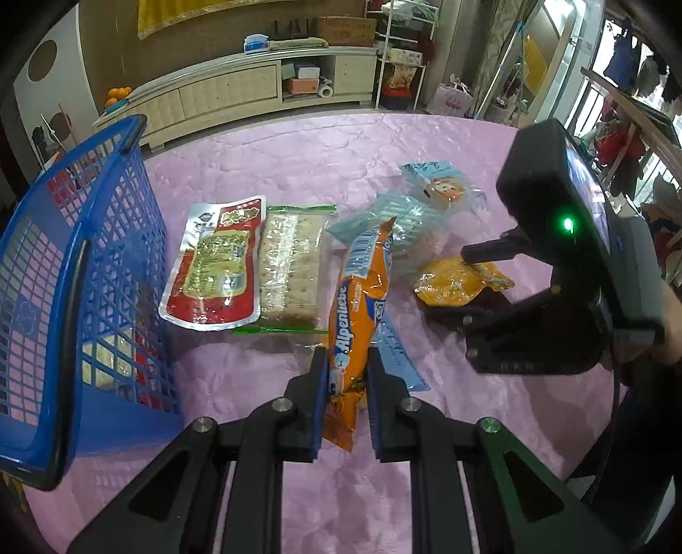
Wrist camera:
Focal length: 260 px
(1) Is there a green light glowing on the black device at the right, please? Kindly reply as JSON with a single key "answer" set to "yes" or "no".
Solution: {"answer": "yes"}
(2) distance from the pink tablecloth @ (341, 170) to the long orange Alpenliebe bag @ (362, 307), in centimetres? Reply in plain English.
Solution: The vector from the pink tablecloth @ (341, 170) to the long orange Alpenliebe bag @ (362, 307) has a length of 23.1cm.
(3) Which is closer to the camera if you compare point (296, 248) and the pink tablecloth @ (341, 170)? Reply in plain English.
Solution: Of point (296, 248) and the pink tablecloth @ (341, 170), the lower depth value goes to point (296, 248).
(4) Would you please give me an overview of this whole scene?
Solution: A black gripper reaches over a covered surface where several packaged items are laid out, with a plastic basket on the left. Another black device is held on the right, near a shiny wrapped item. In the background there is a long low cabinet, a white shelf rack and some hanging clothes.
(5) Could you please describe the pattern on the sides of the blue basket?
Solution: The sides have an open grid of many small holes.
